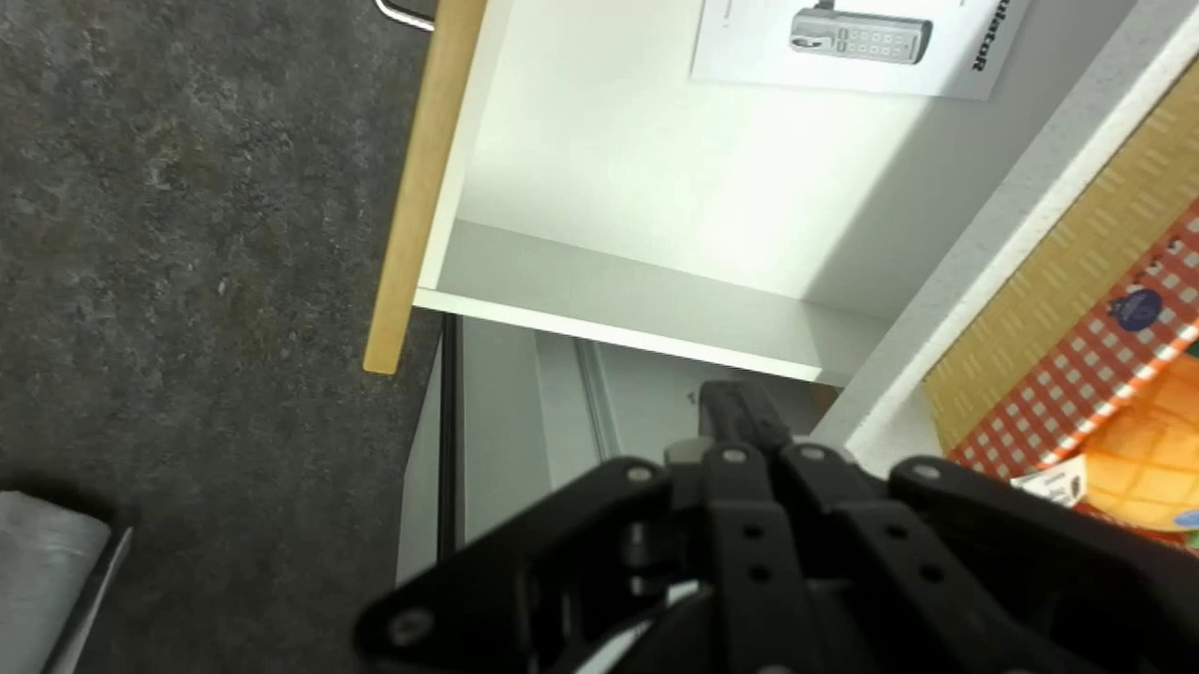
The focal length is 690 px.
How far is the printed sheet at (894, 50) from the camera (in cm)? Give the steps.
Real span ≈ 21.0 cm
Edges: (694, 50), (1010, 50)
Span in the image = 1010 - 694 = 316 px
Depth = focal length · real span / span in the image = 690 · 21.0 / 316 = 45.9 cm
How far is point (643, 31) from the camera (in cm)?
40.9
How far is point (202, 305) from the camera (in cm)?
132.6
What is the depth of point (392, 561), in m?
1.91
